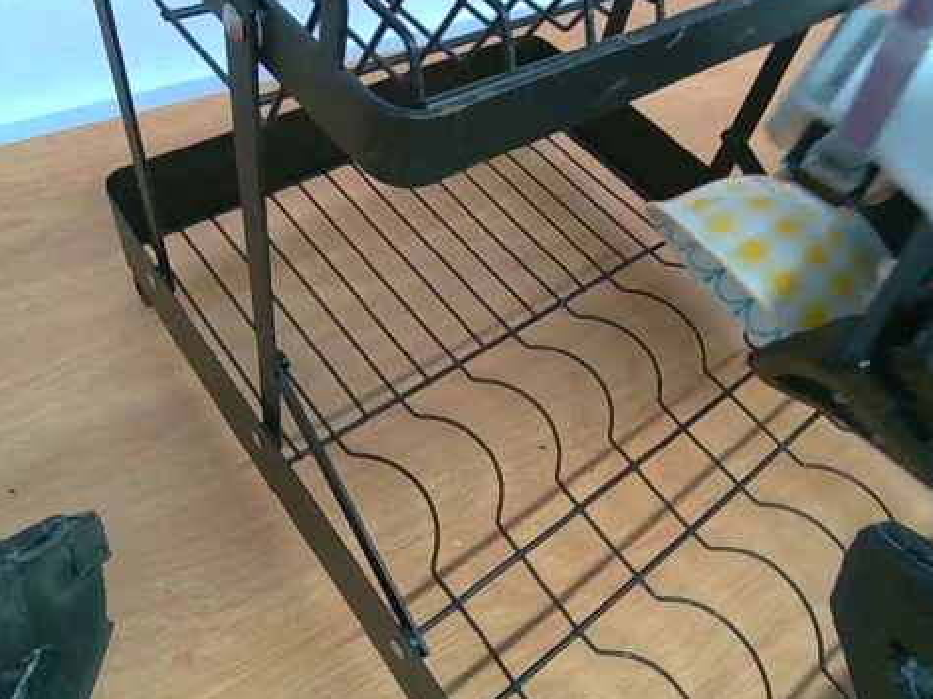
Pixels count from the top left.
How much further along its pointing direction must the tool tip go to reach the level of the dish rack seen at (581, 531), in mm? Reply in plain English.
The forward distance from the fingertips along the approach axis to the dish rack seen at (581, 531) is 203 millimeters.
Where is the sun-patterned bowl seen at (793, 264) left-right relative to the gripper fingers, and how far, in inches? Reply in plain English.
In the left-right direction, the sun-patterned bowl seen at (793, 264) is displaced from the claw by 4.5 inches right.
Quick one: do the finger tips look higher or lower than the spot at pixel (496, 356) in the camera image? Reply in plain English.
In the camera image, the finger tips appear lower than the spot at pixel (496, 356).
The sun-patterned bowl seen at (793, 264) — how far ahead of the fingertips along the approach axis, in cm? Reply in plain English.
The axial distance from the jaws to the sun-patterned bowl seen at (793, 264) is 18.6 centimeters.
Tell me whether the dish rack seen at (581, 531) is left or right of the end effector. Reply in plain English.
Relative to the gripper, the dish rack seen at (581, 531) is on the right.
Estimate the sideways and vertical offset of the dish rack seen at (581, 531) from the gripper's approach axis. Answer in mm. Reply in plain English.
The alignment correction needed for the dish rack seen at (581, 531) in the gripper's own frame is 49 millimeters right and 186 millimeters down.
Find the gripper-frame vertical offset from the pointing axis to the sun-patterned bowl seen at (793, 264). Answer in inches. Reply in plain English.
The gripper's vertical error to the sun-patterned bowl seen at (793, 264), expressed in its own frame, is 1.7 inches down.
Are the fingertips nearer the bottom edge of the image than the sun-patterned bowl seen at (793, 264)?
Yes.
